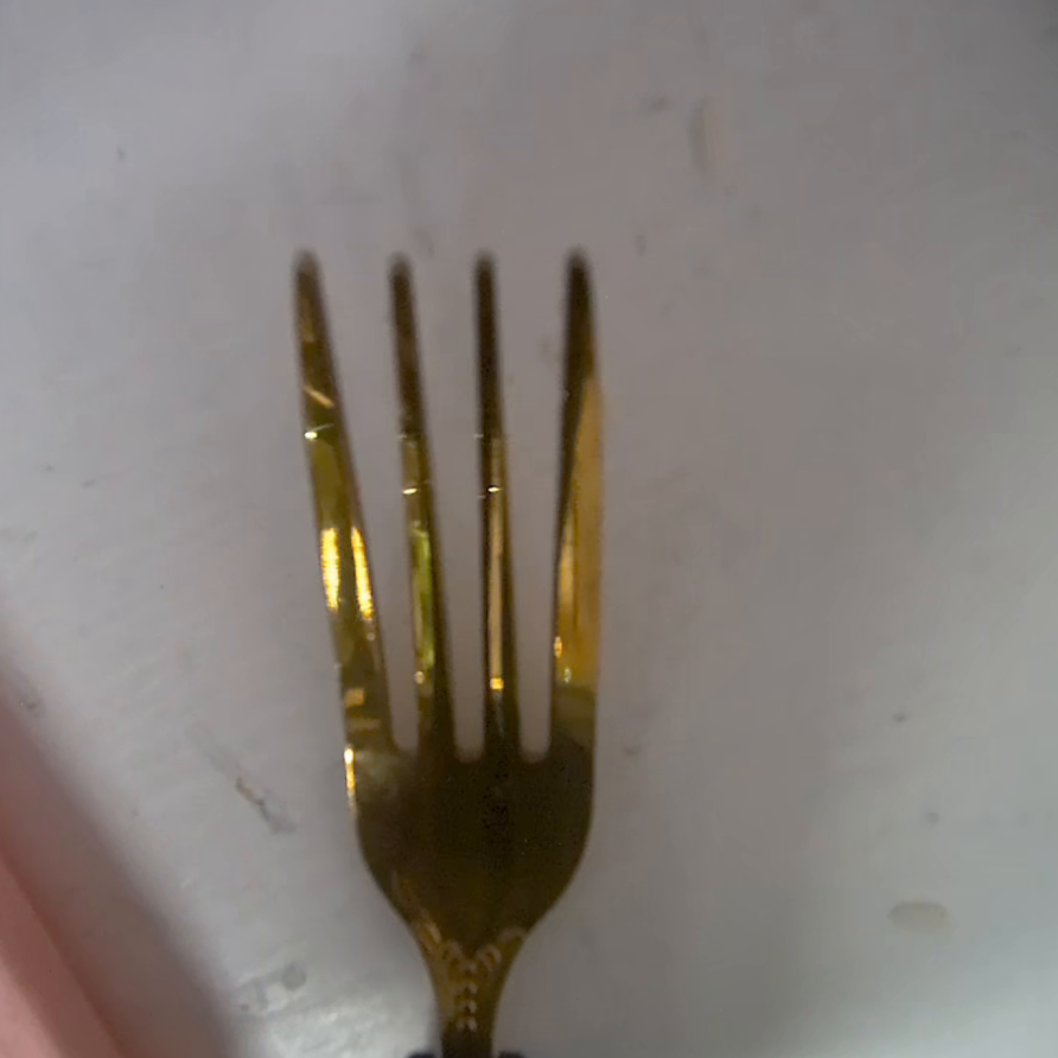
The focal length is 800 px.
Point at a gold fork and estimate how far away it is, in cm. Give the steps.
Position in the image: (470, 826)
Edge pixels: (353, 812), (591, 793)
Size in the image = √((591 - 353)² + (812 - 793)²) = 239 px
Real size ≈ 2.7 cm
Distance = focal length · real size / size in the image = 800 · 2.7 / 239 = 9.0 cm
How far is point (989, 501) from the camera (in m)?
0.082
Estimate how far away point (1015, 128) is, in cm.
7.4
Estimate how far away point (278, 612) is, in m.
0.090
